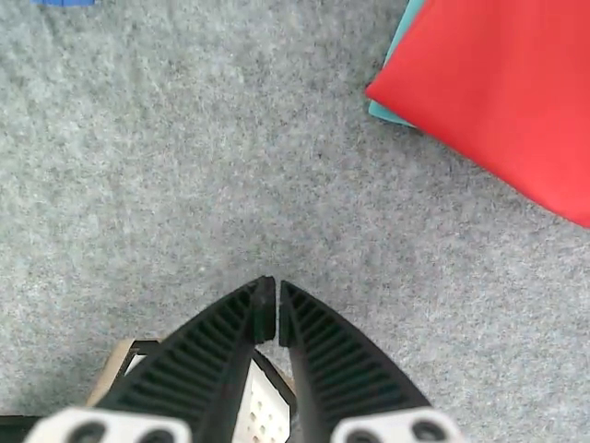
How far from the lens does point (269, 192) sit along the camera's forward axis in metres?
0.212

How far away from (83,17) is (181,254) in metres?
0.118

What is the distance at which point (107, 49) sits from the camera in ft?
0.617

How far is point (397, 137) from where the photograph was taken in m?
0.205

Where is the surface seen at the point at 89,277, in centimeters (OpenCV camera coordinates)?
(-11.5, 3.0, 22.4)

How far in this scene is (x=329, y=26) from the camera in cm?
18.8

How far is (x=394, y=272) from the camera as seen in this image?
0.753ft

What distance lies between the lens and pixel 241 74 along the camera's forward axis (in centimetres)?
19.3

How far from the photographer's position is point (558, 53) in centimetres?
16.1

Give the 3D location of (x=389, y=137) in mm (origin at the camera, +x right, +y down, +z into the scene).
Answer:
(42, -42, 205)

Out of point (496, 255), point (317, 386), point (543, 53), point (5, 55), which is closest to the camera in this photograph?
point (317, 386)

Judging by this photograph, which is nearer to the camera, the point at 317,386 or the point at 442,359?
the point at 317,386

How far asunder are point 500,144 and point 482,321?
0.115 meters

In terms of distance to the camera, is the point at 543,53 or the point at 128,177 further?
the point at 128,177

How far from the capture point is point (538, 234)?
0.225 metres

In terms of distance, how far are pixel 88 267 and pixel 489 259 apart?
0.712 ft

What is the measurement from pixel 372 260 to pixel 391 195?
0.038 metres

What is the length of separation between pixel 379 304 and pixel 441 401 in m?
0.080

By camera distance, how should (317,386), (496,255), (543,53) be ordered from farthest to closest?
(496,255), (543,53), (317,386)

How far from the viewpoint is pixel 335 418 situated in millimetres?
80

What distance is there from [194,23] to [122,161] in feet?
0.243

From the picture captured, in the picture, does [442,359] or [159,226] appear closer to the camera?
[159,226]

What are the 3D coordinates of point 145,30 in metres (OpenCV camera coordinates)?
(-0.071, -0.085, 0.186)
